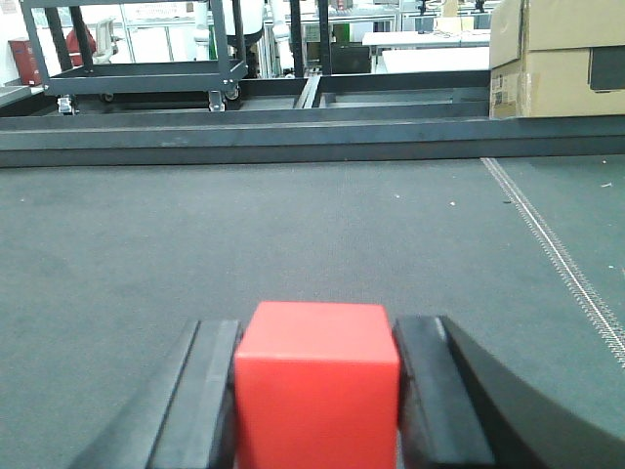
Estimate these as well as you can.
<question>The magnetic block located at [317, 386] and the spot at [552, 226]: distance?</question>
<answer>28.9 inches</answer>
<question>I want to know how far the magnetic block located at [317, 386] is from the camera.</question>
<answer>3.7 inches</answer>
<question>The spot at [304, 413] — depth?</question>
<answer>3.7 inches</answer>
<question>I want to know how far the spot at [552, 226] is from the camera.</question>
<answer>28.8 inches</answer>
